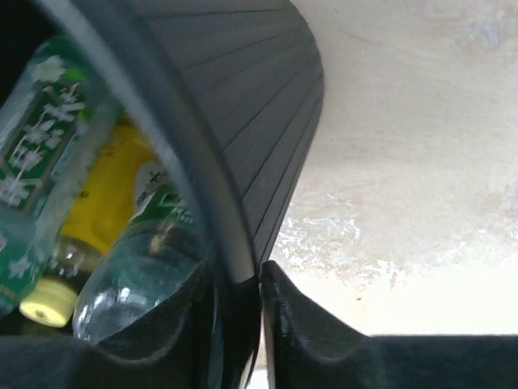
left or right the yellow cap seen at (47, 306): left
